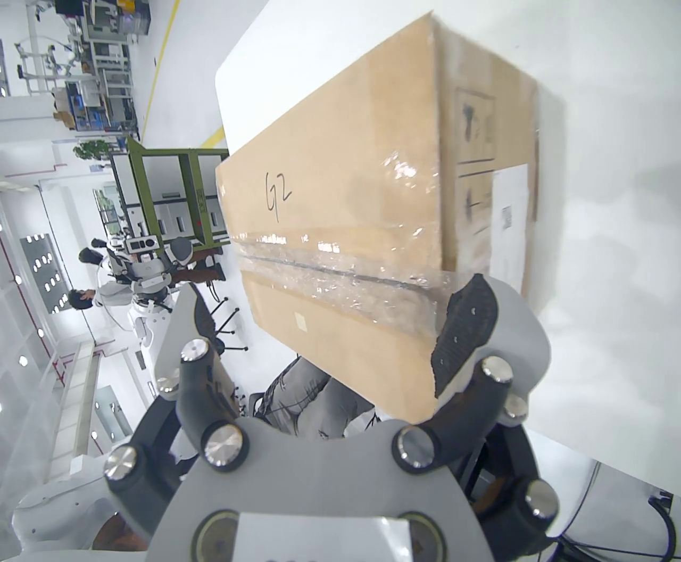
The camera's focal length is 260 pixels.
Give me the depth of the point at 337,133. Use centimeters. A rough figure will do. About 15 cm.
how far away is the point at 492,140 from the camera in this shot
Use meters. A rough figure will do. Around 0.14 m.
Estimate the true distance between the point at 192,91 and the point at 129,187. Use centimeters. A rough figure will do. They're about 169 cm apart.
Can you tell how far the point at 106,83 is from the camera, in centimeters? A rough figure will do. The camera is 400 cm from the point at 106,83.
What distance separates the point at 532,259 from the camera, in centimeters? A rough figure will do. It's 23 cm away.
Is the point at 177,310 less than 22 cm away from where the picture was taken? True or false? True
